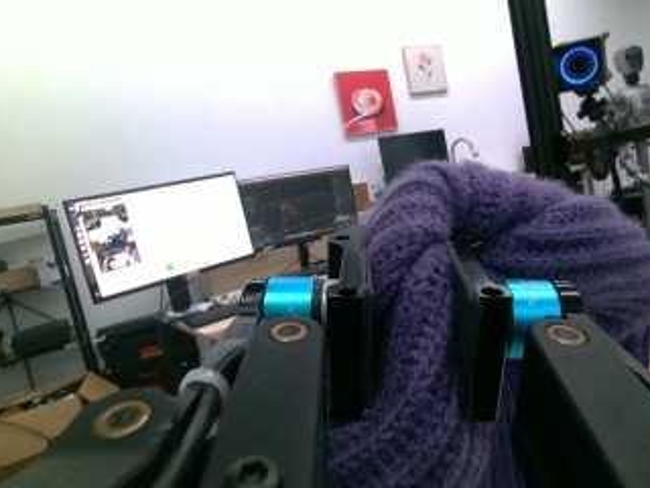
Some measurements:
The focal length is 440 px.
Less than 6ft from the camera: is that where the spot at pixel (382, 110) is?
no
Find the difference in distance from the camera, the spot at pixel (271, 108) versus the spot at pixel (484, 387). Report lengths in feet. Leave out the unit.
10.5
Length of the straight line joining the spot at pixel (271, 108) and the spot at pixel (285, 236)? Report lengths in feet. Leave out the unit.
5.2
